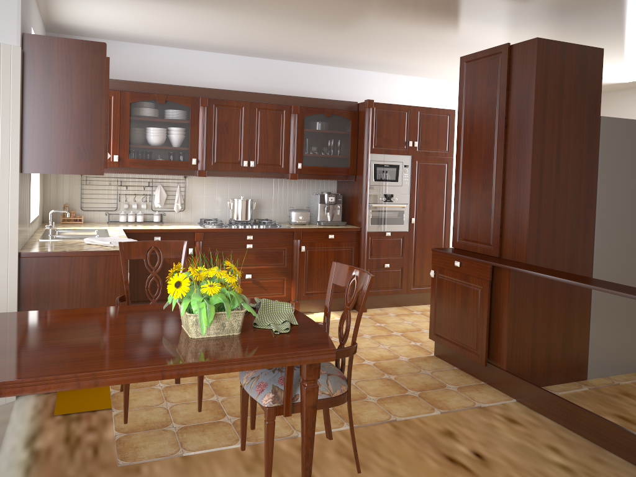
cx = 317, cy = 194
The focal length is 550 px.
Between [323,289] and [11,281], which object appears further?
[323,289]

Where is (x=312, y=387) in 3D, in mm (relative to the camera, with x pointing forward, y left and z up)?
(1756, 19, -616)

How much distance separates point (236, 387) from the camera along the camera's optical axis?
10.9ft

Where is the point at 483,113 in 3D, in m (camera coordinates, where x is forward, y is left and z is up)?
(3.77, -1.14, 0.56)

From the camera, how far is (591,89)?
3.55 meters

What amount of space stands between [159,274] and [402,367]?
2140mm

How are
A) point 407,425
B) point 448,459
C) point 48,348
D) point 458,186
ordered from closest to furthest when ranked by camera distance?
point 48,348 → point 448,459 → point 407,425 → point 458,186

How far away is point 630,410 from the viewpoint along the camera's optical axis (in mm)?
3206

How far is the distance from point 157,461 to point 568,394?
247 cm

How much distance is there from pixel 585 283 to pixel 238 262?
9.60 feet

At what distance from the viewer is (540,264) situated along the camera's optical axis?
344cm

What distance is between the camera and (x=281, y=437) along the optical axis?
8.89ft

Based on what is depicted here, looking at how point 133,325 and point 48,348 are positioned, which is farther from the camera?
point 133,325

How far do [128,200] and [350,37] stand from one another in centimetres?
247

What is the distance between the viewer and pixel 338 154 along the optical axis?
532 centimetres

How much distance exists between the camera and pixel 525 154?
3426mm

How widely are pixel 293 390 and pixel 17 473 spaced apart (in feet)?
4.45

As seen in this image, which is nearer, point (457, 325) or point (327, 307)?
point (327, 307)

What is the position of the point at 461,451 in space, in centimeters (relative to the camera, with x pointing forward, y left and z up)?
(265, -69, -124)

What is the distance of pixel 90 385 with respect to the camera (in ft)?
4.79

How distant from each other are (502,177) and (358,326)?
1987 mm

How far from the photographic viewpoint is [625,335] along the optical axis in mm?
3778

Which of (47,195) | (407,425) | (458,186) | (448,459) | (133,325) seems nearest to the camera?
(133,325)
